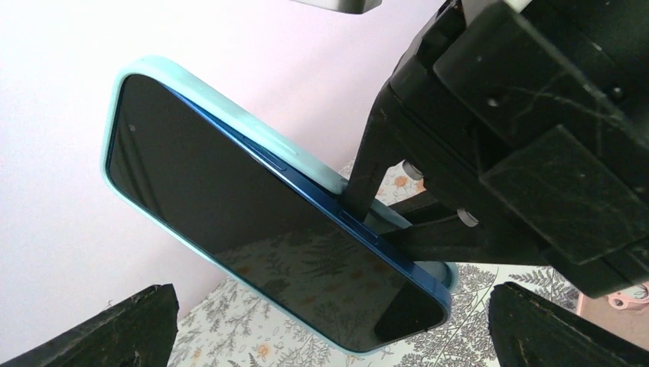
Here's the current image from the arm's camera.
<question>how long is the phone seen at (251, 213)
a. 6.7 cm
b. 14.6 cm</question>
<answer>b</answer>
